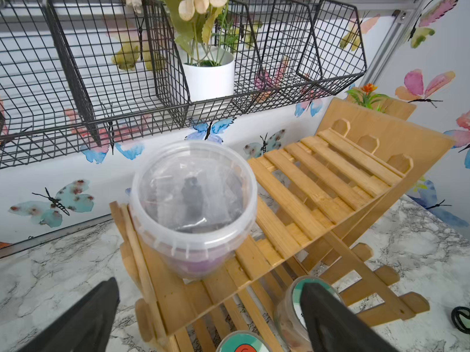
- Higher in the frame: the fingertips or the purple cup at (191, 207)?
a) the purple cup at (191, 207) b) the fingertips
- a) the purple cup at (191, 207)
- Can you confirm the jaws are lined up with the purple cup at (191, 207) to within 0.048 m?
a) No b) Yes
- b) Yes
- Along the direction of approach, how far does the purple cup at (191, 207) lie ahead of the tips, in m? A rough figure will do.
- 0.02 m
